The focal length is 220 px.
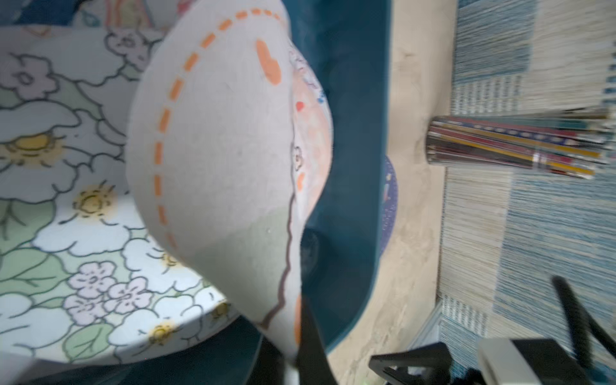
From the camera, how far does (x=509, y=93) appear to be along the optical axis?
37.9 centimetres

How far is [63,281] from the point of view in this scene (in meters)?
0.101

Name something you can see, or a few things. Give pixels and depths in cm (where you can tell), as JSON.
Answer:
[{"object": "flowered coaster", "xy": [66, 200], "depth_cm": 9.7}, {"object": "white coaster", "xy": [217, 149]}]

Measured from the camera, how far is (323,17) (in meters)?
0.179

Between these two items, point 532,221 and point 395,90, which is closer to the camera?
point 395,90

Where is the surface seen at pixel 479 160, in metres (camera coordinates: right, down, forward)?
(0.266, -0.039, 0.323)

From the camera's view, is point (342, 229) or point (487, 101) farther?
point (487, 101)

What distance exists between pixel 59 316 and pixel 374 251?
0.190 metres

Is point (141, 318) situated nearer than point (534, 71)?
Yes

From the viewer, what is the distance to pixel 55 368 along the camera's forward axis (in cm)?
11.0

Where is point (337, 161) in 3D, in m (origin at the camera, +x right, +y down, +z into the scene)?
(0.031, -0.023, 0.196)

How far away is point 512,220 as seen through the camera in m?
0.429

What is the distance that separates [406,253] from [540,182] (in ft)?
0.887

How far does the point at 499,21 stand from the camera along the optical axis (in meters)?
0.362

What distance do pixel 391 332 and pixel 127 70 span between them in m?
0.482

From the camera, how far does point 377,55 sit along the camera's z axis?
0.518ft

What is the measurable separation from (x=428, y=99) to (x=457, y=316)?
0.546 m

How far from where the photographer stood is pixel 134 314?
12.1 centimetres
